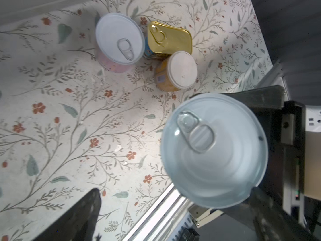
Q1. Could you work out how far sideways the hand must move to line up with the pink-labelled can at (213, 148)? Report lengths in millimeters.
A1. right: 30 millimeters

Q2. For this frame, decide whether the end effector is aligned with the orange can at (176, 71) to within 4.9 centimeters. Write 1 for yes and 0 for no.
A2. 1

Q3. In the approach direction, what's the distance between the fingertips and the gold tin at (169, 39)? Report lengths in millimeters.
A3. 264 millimeters

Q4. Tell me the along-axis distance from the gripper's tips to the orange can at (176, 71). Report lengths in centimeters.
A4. 21.4 centimeters

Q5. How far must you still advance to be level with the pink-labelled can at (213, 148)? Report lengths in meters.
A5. 0.026 meters

